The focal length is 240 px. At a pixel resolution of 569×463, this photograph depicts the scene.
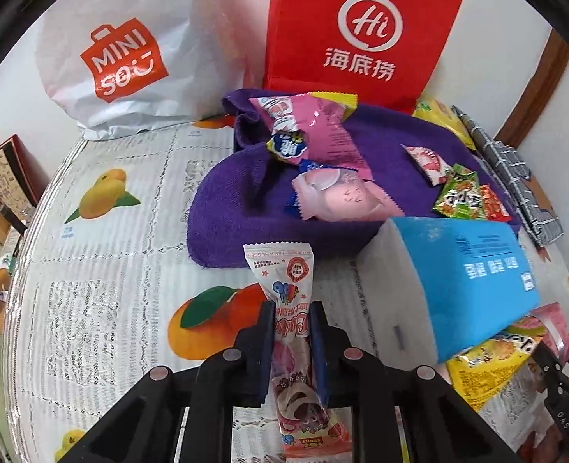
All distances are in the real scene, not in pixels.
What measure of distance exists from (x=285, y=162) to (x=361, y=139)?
5.04 inches

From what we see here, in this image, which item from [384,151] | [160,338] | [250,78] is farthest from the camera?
[250,78]

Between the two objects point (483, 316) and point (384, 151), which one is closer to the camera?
point (483, 316)

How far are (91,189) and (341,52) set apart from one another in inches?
12.68

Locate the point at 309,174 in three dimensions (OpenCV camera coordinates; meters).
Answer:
(0.017, -0.040, 0.164)

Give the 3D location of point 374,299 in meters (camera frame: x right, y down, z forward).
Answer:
(0.059, 0.044, 0.146)

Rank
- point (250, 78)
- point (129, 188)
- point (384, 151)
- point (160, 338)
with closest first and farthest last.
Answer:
point (160, 338) → point (129, 188) → point (384, 151) → point (250, 78)

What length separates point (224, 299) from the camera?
0.144 m

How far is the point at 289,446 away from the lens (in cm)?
7.7

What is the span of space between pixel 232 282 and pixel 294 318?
5.9 cm

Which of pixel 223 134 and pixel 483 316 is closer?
pixel 483 316

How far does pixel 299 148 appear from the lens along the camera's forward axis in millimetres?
197

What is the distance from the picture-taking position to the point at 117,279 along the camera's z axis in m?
0.140

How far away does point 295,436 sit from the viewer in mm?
78

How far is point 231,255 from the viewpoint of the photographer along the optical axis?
148mm

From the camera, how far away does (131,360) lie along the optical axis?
11.0cm

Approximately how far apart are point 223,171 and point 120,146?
186 millimetres

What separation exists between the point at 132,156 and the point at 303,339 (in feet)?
0.817

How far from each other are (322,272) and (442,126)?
35.7 centimetres

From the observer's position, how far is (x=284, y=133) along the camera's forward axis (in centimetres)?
19.3

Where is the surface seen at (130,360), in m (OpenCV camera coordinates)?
(-0.097, 0.078, 0.110)

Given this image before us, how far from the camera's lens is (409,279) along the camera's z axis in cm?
11.1

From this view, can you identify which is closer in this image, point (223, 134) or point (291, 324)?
point (291, 324)
